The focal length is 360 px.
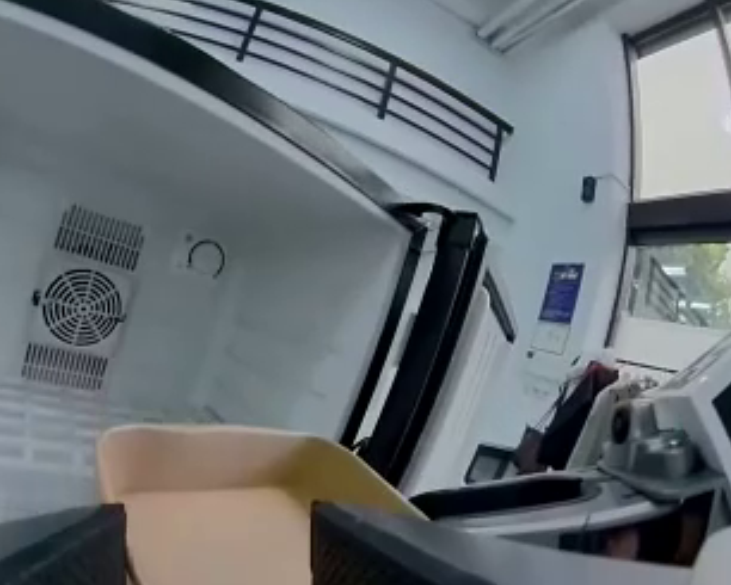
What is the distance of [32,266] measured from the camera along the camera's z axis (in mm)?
236

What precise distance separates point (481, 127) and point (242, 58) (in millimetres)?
2180

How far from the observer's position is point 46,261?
0.810 ft

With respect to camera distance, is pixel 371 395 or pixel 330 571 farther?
pixel 371 395

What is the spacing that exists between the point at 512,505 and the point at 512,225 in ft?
11.10

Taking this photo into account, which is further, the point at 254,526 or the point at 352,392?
the point at 352,392

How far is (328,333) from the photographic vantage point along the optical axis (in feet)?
1.03

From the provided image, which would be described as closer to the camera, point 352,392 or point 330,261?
point 352,392

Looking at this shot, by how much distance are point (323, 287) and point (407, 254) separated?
0.08 meters

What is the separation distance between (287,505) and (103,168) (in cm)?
32.2

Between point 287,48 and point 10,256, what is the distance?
3108 millimetres

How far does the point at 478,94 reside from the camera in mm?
3429

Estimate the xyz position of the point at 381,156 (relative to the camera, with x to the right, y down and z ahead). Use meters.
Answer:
(0.155, -1.046, 2.862)

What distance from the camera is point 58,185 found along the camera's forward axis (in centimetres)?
24.8

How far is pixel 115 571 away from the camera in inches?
2.41

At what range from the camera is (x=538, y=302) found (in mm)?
2842

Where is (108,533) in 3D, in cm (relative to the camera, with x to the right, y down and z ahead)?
(-5.6, 5.9, 5.9)

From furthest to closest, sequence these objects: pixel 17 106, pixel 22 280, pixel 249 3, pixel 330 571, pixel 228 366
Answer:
pixel 249 3, pixel 228 366, pixel 22 280, pixel 17 106, pixel 330 571

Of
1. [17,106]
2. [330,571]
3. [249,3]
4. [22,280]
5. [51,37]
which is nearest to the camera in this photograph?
[330,571]

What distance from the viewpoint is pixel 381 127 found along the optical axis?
280.2 cm

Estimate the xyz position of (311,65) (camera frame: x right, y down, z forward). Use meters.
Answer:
(-0.315, -1.849, 2.761)

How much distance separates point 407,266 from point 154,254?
0.824 ft

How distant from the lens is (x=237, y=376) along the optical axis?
367 millimetres
